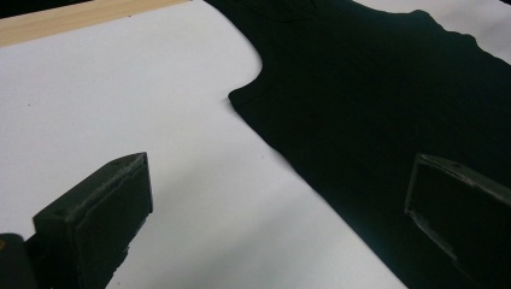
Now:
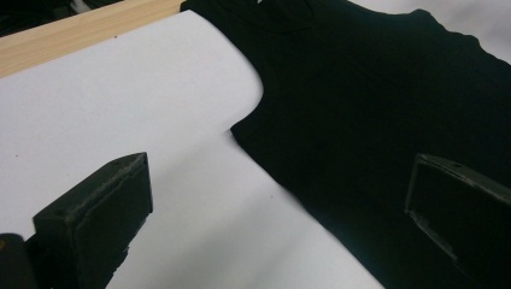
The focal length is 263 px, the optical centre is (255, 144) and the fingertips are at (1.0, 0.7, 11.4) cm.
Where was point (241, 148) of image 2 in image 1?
[237, 114]
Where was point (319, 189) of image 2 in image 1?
[310, 153]
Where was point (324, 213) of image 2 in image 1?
[313, 174]
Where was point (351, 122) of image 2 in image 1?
[344, 98]
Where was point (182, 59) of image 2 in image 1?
[188, 38]
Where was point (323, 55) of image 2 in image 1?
[322, 42]
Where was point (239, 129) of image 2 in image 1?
[235, 96]
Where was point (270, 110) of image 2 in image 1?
[267, 82]
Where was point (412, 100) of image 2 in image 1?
[406, 85]
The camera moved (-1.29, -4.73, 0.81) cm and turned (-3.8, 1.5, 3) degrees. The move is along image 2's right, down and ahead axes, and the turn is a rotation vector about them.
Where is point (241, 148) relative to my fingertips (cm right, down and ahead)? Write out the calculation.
Match in image 1: (237, 114)
Lens distortion: small
Without the rotation = (237, 114) rotated by (3.8, -1.5, -3) degrees = (228, 97)
Parallax in y = 97 - 148 = -51 px
Pixels from centre = 97 - 144 = -47 px
Depth = (focal length * move down - pixels from centre * move ahead) / parallax = (263 * (-4.73) - (-47) * 0.81) / (-51) = (-1243.99 - (-38.07)) / (-51) = -1205.92 / (-51) = 23.6 cm
Right of the camera = (x - centre x) * depth / focal length = (241 - 255) * 23.6 / 263 = -1.3 cm
Down from the camera = (y - centre y) * depth / focal length = (148 - 144) * 23.6 / 263 = 0.4 cm
From the fingertips = (right, down, depth) - fingertips = (-1.3, 0.4, 23.6) - (1.0, 0.7, 11.4) = (-2.3, -0.3, 12.2) cm
Between the fingers? no
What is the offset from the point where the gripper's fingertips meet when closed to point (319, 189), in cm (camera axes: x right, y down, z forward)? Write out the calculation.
Match in image 1: (310, 153)
Lens distortion: small
Without the rotation = (310, 153) rotated by (3.8, -1.5, -3) degrees = (303, 133)
Parallax in y = 133 - 189 = -56 px
Pixels from centre = 133 - 144 = -11 px
Depth = (focal length * move down - pixels from centre * move ahead) / parallax = (263 * (-4.73) - (-11) * 0.81) / (-56) = (-1243.99 - (-8.91)) / (-56) = -1235.08 / (-56) = 22.1 cm
Right of the camera = (x - centre x) * depth / focal length = (319 - 255) * 22.1 / 263 = 5.4 cm
Down from the camera = (y - centre y) * depth / focal length = (189 - 144) * 22.1 / 263 = 3.8 cm
From the fingertips = (right, down, depth) - fingertips = (5.4, 3.8, 22.1) - (1.0, 0.7, 11.4) = (4.4, 3.1, 10.7) cm
Between the fingers? no
